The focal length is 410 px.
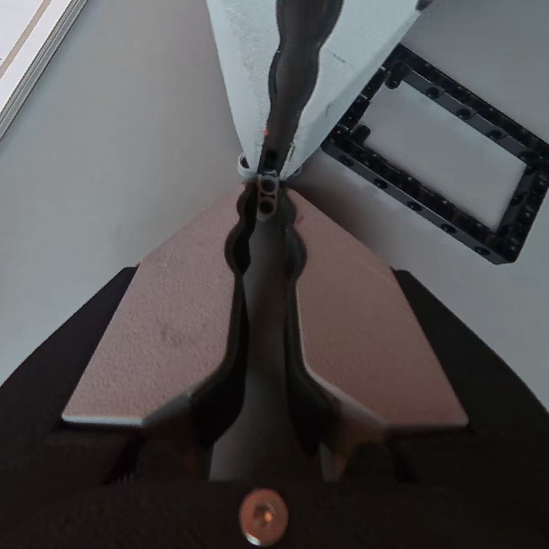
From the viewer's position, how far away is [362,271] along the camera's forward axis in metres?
0.096

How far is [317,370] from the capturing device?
0.244 feet

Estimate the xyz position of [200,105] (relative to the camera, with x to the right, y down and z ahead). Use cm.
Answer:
(-2.9, -6.5, 14.9)

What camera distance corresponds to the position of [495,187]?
171 mm

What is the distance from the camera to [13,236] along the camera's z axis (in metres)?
0.134

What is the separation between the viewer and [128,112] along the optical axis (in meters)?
0.144

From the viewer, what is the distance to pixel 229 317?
0.084m

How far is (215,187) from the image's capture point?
0.148m

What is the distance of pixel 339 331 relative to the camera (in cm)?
8.2

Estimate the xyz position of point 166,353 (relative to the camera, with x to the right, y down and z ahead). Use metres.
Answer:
(-0.020, 0.014, 0.077)

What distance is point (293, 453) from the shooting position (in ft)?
0.480

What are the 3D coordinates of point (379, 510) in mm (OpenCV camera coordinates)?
(13, 28, 54)
